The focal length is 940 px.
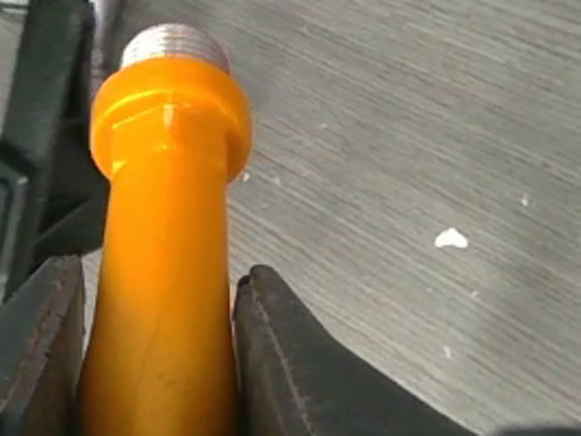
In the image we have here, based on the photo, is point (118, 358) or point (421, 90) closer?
point (118, 358)

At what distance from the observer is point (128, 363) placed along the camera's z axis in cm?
11.6

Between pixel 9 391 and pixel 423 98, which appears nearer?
pixel 9 391

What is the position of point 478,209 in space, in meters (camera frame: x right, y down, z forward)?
(0.061, -0.003, 0.322)

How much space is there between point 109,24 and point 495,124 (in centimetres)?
16.7

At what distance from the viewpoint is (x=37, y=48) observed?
10.53 inches

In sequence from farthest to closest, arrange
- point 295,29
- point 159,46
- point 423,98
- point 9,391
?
point 295,29 → point 423,98 → point 159,46 → point 9,391

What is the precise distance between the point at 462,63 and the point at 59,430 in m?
0.250

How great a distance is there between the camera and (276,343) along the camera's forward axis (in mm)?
108

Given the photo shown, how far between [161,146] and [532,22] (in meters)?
0.210

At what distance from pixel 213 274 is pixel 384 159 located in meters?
0.215

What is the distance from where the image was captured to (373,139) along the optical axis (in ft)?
1.116

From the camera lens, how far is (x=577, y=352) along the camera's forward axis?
305 millimetres

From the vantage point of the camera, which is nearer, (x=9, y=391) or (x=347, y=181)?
(x=9, y=391)

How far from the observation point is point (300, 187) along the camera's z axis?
1.152 ft

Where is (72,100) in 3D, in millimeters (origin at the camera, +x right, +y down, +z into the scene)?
(-67, -36, 279)

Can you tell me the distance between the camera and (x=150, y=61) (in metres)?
0.150

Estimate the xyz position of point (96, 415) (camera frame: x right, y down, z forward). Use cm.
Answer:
(-2.4, 2.4, 11.2)

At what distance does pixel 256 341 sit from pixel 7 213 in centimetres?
18.4

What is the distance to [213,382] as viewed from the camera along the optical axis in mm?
118

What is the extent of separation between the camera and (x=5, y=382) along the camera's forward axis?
9.3 centimetres

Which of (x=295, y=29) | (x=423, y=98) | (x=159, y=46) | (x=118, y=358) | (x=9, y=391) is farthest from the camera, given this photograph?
(x=295, y=29)

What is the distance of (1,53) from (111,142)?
304mm
